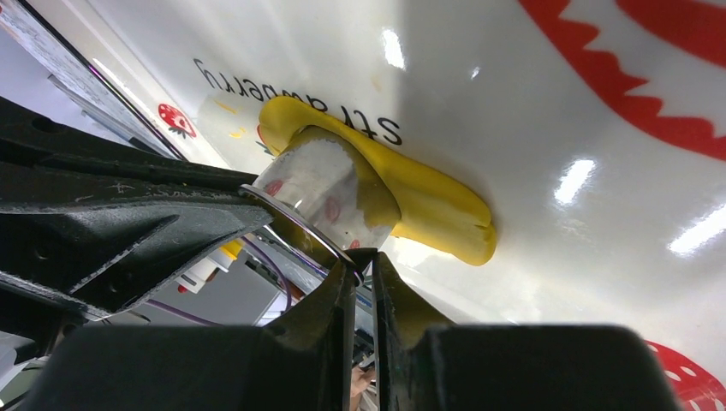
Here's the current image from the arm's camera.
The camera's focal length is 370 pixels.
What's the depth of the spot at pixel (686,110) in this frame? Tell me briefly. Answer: The camera is separated from the spot at pixel (686,110) by 5.8 cm.
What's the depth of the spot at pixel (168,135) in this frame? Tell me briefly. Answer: The camera is separated from the spot at pixel (168,135) by 33.4 cm.
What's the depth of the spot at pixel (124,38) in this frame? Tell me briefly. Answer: The camera is separated from the spot at pixel (124,38) by 19.3 cm.
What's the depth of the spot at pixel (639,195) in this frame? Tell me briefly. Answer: The camera is separated from the spot at pixel (639,195) by 7.6 cm.
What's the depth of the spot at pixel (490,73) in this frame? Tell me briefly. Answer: The camera is separated from the spot at pixel (490,73) by 7.4 cm.
